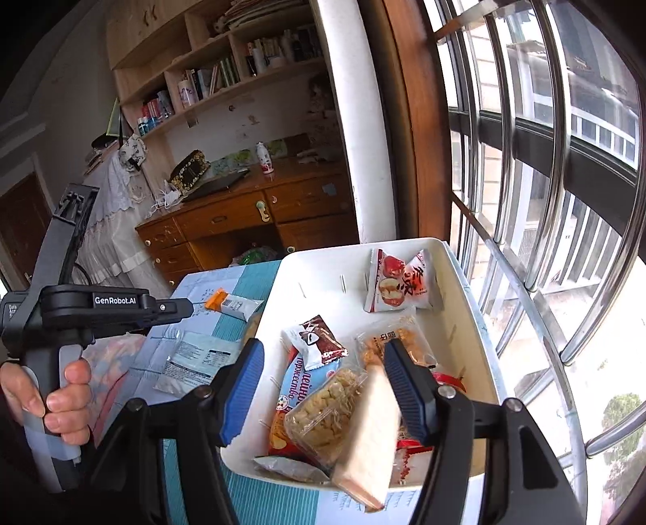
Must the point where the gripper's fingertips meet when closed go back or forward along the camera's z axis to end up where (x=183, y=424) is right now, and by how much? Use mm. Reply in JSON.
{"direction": "back", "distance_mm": 71}

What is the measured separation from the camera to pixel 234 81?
849 mm

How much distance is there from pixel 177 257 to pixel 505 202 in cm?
135.6

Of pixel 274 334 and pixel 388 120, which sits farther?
pixel 388 120

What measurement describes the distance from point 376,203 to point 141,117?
1.474 metres

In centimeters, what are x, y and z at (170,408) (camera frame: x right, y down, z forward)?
(-5.5, 4.7, 6.7)

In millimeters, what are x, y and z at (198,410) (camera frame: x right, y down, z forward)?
(-41, 44, 66)

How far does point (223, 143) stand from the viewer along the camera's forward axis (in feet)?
4.025

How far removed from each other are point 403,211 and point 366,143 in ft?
0.731

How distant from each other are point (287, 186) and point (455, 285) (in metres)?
0.736

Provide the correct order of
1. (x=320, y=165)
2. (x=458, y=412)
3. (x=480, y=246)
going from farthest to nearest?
(x=320, y=165) > (x=480, y=246) > (x=458, y=412)

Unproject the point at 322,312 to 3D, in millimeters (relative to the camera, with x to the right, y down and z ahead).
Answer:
(-3, 53, 383)

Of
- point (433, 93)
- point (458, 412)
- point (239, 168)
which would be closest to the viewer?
point (458, 412)

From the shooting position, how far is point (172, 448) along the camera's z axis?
0.236 meters

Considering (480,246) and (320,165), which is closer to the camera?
(480,246)

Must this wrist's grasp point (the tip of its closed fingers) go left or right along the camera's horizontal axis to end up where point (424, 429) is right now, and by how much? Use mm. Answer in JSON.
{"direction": "right", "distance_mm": 31}

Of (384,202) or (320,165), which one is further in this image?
(320,165)

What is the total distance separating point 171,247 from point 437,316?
1256 millimetres

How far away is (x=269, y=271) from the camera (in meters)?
0.510

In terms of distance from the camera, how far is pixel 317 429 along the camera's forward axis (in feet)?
0.608

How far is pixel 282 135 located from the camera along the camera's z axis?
1.175 metres

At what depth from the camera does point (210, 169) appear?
1.329 metres

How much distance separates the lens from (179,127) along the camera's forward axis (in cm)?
114.8

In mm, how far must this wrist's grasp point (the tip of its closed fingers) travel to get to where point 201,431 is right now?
82

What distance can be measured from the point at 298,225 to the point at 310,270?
600 millimetres

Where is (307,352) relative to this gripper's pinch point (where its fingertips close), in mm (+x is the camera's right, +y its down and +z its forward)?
(-20, 46, 137)

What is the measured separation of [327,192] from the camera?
0.849 m
